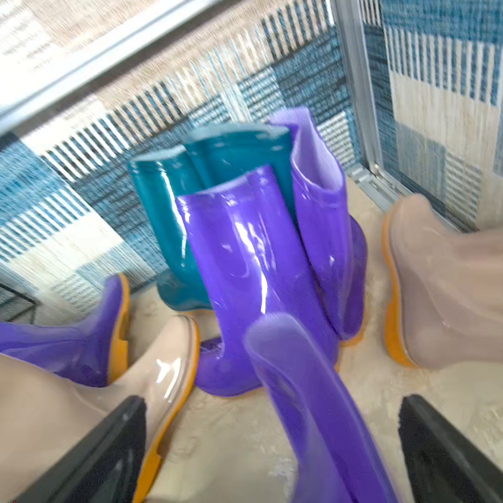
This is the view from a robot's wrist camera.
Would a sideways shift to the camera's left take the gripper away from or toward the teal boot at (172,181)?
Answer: toward
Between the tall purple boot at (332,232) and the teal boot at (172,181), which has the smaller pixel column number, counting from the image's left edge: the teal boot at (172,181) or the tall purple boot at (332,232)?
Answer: the teal boot
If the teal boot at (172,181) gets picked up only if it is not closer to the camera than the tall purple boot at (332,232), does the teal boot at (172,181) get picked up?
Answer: yes
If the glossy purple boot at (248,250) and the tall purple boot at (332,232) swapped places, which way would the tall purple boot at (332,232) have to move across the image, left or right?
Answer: left
